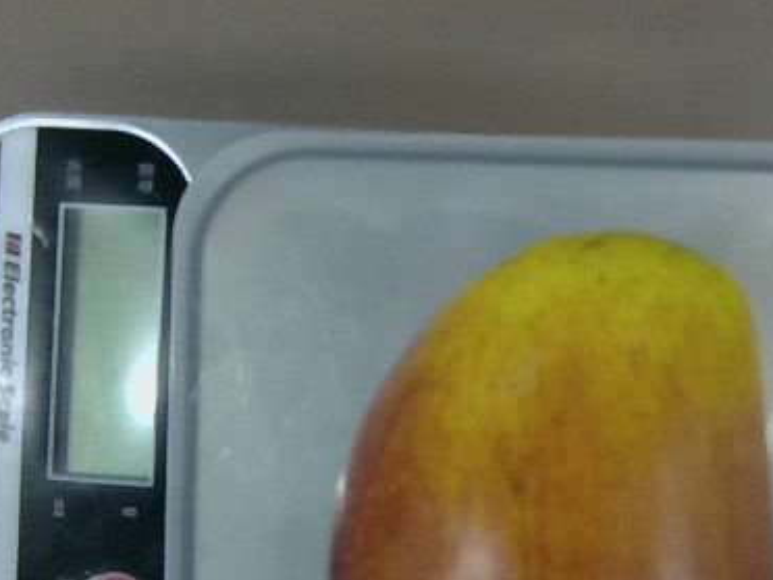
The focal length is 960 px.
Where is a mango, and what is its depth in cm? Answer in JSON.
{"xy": [568, 520], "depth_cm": 12.0}
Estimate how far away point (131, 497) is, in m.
0.185
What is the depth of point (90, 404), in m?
0.186
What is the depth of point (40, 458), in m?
0.187
